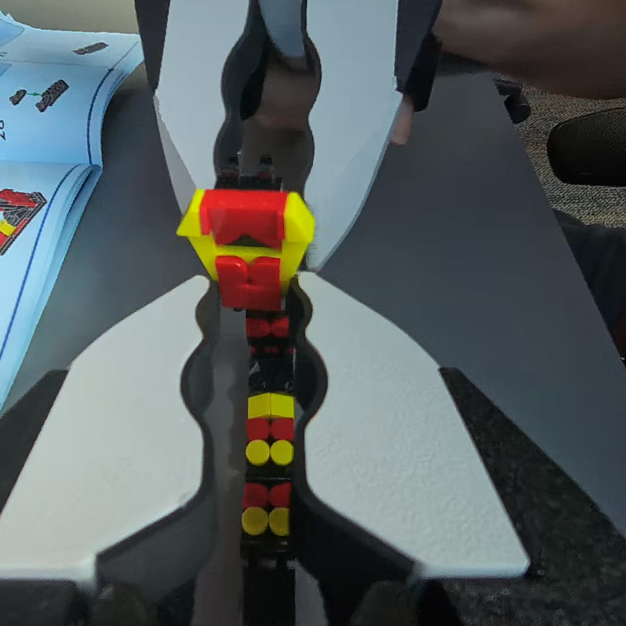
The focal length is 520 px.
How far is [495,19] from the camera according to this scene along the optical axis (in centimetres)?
28.2

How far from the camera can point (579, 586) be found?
64 mm

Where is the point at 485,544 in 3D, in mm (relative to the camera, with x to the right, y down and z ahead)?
(21, 29, 68)

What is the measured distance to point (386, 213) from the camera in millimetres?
246

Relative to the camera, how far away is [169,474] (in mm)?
72

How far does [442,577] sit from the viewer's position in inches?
2.52

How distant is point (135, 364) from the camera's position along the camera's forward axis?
0.091m

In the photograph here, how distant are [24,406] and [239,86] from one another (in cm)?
12.7

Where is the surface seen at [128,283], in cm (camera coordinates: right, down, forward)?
(-8.1, -1.3, 21.7)

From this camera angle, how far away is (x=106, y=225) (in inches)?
9.22

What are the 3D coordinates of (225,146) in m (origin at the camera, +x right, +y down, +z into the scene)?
(-0.028, -0.051, 0.158)

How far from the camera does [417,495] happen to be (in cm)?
7.3

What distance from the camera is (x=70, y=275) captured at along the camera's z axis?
0.712ft
